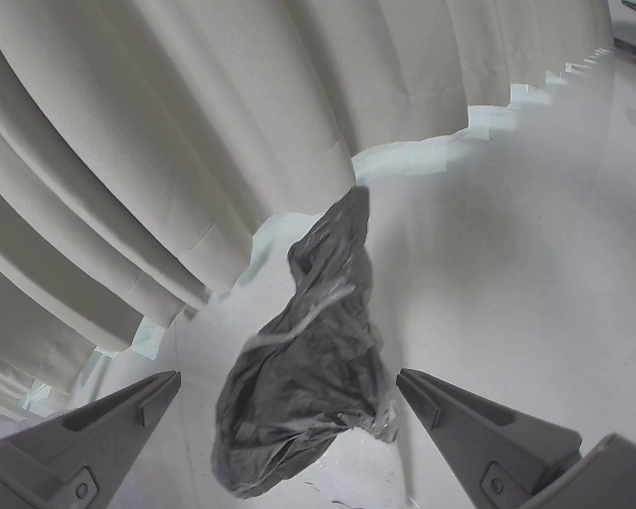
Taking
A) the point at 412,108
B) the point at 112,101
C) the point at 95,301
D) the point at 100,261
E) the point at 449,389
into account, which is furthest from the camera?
the point at 412,108

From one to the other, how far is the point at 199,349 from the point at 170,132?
27.4cm

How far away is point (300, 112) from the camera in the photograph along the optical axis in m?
0.24

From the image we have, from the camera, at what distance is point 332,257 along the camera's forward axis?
82 mm

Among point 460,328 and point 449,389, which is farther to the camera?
point 460,328

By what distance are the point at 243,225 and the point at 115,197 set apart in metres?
0.17

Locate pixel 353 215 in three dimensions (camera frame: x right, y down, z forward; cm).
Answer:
(1.3, -1.4, 8.3)

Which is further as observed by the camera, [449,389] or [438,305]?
[438,305]

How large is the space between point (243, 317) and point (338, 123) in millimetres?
328

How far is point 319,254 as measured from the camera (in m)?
0.09

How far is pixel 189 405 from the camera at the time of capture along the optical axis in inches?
8.99

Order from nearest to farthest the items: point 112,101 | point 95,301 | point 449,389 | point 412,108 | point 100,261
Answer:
point 449,389, point 112,101, point 100,261, point 95,301, point 412,108

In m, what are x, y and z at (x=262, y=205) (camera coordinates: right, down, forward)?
(-0.084, -0.076, 0.350)

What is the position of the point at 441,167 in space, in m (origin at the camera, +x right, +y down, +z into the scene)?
(0.211, -0.146, 0.367)

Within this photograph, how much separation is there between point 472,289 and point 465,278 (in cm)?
1.5

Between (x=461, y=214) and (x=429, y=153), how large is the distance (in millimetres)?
162

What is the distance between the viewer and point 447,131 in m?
0.35

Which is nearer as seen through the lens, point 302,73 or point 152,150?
point 152,150

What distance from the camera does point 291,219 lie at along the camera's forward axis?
0.38 m

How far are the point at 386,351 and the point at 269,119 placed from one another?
0.895 feet

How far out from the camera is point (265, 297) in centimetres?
30.7

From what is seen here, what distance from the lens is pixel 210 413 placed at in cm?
21.9

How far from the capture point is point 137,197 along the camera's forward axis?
183 millimetres
